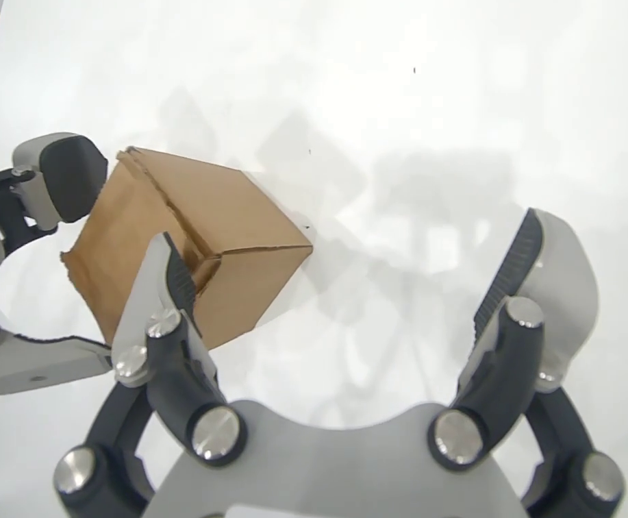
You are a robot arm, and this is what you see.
Prompt: Which is closer to where the photo was taken from, the point at x=543, y=174 or the point at x=231, y=40?
Response: The point at x=543, y=174.

Prompt: Give me the range from the camera to the point at x=559, y=502.
Response: ~6.2 cm.

Prompt: Are the camera and the point at x=279, y=184 separated by more than 10 cm?
Response: Yes.

Prompt: Is the point at x=237, y=312 at a shallower depth than the point at x=503, y=159?
Response: No.

Prompt: Depth reading at the point at x=290, y=236?
Response: ~18.9 cm.

Prompt: How far off is the point at x=231, y=40 from the point at x=237, y=312?
Response: ~19.5 cm.

